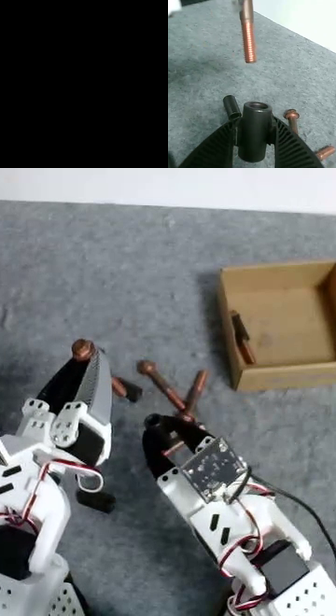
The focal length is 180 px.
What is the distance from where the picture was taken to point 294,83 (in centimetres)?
32.3

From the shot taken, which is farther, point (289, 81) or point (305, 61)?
point (305, 61)

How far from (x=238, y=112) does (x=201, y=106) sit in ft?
0.18

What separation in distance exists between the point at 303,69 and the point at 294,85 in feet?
0.20

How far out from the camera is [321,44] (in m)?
0.46

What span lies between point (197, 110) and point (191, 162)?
172 mm

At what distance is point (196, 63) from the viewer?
1.052 feet

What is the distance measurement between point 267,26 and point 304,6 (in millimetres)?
106

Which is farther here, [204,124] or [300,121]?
[300,121]

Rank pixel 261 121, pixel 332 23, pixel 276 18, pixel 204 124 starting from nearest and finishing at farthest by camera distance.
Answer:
pixel 261 121 < pixel 204 124 < pixel 332 23 < pixel 276 18

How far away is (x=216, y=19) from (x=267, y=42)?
0.505ft

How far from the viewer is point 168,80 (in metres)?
0.28

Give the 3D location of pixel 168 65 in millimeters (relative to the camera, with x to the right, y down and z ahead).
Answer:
(-137, -30, 307)

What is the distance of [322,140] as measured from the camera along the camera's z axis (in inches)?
9.34

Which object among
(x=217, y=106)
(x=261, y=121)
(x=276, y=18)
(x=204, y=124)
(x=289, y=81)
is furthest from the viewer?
(x=276, y=18)

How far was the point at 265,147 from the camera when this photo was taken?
12.1cm

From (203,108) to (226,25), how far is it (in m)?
0.27

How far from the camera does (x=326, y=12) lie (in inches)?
16.50

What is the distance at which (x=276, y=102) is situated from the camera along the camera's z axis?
279mm

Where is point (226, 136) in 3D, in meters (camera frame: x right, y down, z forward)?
(-0.015, 0.030, 0.104)

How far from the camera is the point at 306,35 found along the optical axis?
478 mm

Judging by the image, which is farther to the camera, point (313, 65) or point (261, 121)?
point (313, 65)

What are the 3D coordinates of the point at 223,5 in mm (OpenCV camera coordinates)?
(-87, -239, 557)
